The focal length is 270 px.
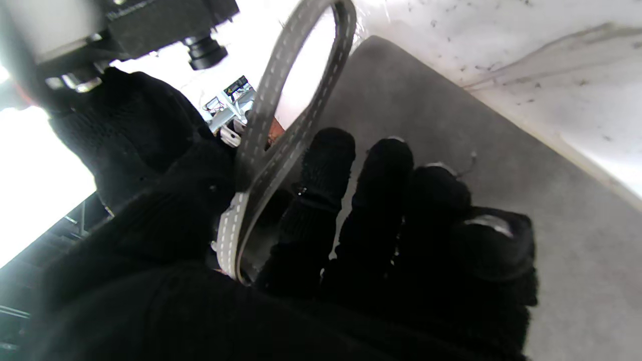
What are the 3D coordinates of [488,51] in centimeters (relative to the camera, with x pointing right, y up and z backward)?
(9.2, 7.1, -14.7)

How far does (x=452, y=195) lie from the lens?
0.274 feet

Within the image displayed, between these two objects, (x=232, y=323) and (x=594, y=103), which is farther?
(x=594, y=103)

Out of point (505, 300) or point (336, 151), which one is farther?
point (336, 151)

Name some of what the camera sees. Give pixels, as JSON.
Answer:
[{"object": "grey pouch", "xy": [452, 116]}]

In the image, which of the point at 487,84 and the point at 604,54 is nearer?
the point at 604,54

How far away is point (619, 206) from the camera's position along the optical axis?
144 mm

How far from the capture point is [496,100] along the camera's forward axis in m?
0.164

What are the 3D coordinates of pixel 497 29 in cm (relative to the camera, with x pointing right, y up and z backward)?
(8.9, 7.7, -13.5)

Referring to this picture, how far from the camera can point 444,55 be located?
17.2 cm

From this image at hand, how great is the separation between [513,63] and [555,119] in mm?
38

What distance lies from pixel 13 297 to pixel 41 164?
202.6 centimetres

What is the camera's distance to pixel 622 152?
5.10 inches

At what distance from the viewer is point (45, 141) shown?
0.864 m

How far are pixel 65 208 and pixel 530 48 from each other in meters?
1.420

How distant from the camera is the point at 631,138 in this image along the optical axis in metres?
0.122

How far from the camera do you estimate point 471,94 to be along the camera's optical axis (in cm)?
17.5

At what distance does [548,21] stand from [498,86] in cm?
4.4
